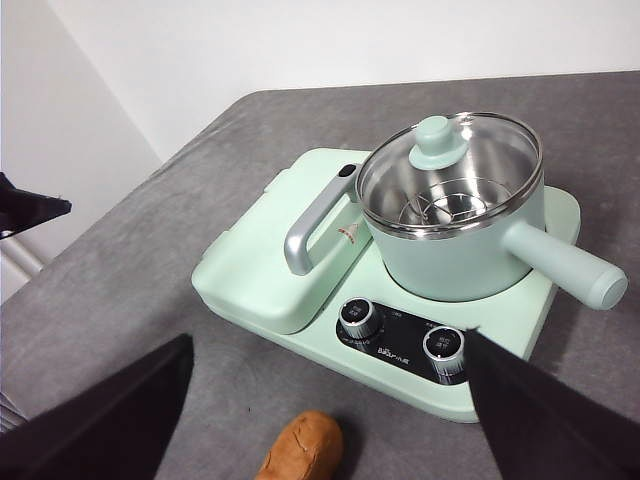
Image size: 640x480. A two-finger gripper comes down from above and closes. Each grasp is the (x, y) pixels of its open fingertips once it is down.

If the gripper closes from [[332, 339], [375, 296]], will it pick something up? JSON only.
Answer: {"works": true}

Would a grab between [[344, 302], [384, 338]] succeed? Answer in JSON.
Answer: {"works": true}

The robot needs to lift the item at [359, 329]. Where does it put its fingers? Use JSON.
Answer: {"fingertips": [[337, 343], [383, 302]]}

